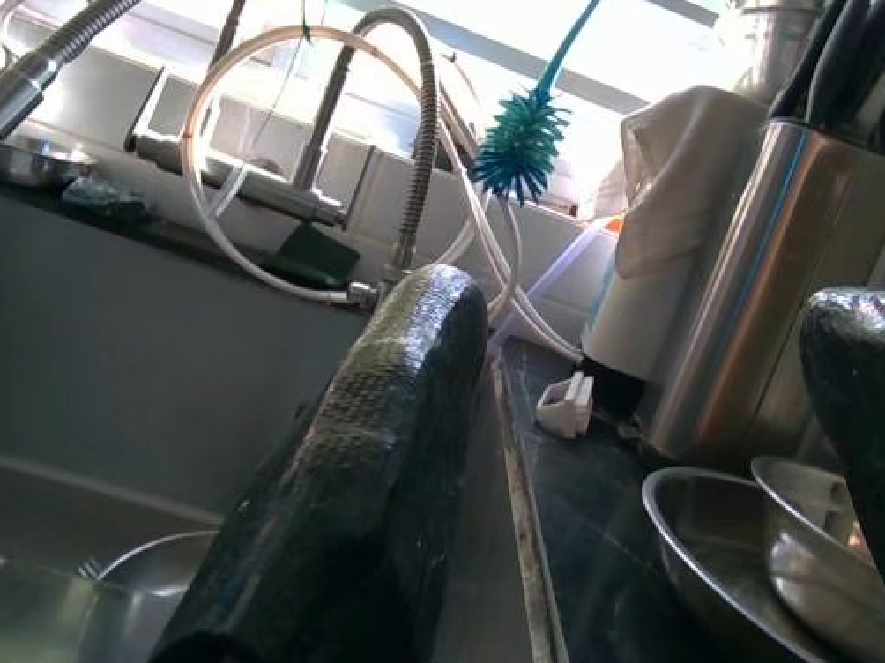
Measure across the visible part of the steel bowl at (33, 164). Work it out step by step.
Physical span ≈ 4.2 cm
Edges: (29, 187), (39, 137)
Apparent span = √((39 - 29)² + (187 - 137)²) = 51 px
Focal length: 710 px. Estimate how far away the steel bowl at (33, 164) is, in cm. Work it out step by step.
Depth = focal length × physical span / apparent span = 710 × 4.2 / 51 = 58.5 cm
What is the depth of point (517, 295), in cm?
60.3
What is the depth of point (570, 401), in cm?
46.2
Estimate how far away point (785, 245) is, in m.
0.452
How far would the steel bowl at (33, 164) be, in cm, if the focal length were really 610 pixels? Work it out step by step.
Depth = focal length × physical span / apparent span = 610 × 4.2 / 51 = 50.2 cm
